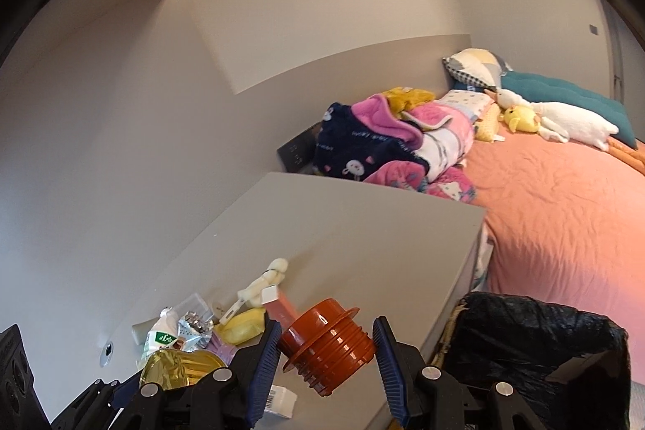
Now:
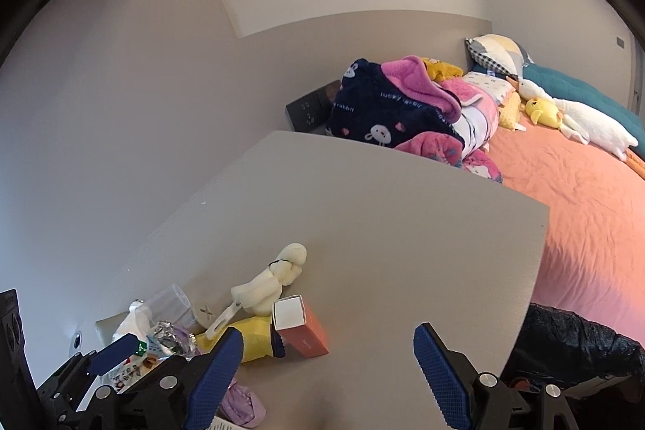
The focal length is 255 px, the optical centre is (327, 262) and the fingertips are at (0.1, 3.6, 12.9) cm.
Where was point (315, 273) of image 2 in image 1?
[299, 278]
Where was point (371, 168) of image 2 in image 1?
[339, 199]
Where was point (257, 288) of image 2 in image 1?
[253, 288]
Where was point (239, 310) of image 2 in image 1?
[243, 305]
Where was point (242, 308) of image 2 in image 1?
[244, 303]
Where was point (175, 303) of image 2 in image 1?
[197, 307]
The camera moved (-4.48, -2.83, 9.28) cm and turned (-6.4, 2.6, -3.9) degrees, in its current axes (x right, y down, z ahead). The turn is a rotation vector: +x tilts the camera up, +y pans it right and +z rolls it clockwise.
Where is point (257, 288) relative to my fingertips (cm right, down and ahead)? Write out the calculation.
Match in image 1: (253, 288)
Lens distortion: small
Without the rotation = (253, 288) rotated by (6.4, -2.6, 3.9) degrees = (240, 254)
Disparity in y = 254 - 288 = -34 px
Pixels from centre = 254 - 262 = -8 px
Depth = (focal length * move down - pixels from centre * move ahead) / disparity = (255 * (-2.83) - (-8) * 9.28) / (-34) = (-721.65 - (-74.24)) / (-34) = -647.41 / (-34) = 19.0 cm
Right of the camera ~ -5.4 cm
Down from the camera ~ 2.1 cm
Offset = (right, down, depth) - fingertips = (-5.4, 2.1, 19.0) - (0.1, 3.6, 12.9) = (-5.5, -1.5, 6.1) cm
Between the fingers? no
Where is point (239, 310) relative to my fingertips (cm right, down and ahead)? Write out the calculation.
Match in image 1: (243, 305)
Lens distortion: small
Without the rotation = (243, 305) rotated by (6.4, -2.6, 3.9) degrees = (229, 270)
Disparity in y = 270 - 310 = -40 px
Pixels from centre = 270 - 262 = 8 px
Depth = (focal length * move down - pixels from centre * move ahead) / disparity = (255 * (-2.83) - 8 * 9.28) / (-40) = (-721.65 - 74.24) / (-40) = -795.89 / (-40) = 19.9 cm
Right of the camera ~ -7.3 cm
Down from the camera ~ 4.0 cm
Offset = (right, down, depth) - fingertips = (-7.3, 4.0, 19.9) - (0.1, 3.6, 12.9) = (-7.4, 0.4, 7.0) cm
Between the fingers? no
